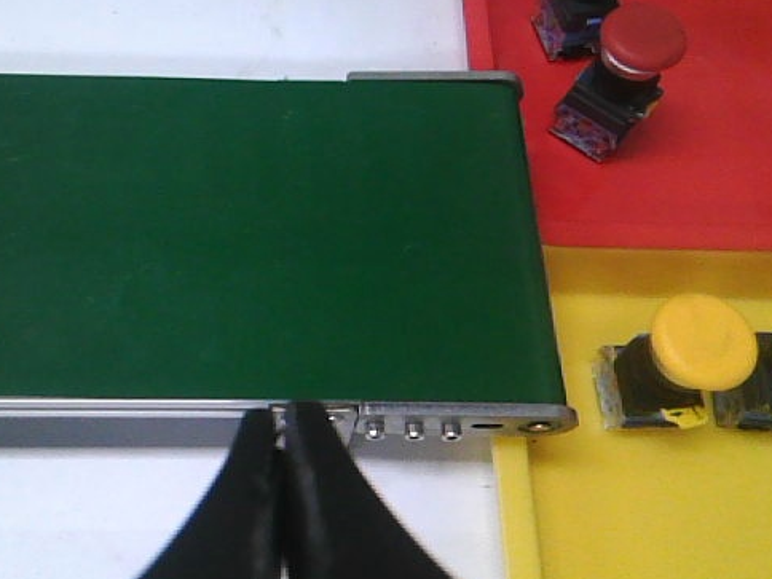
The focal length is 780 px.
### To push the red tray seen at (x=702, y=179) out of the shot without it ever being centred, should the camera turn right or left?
left

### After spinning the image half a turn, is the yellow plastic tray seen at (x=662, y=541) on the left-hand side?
yes

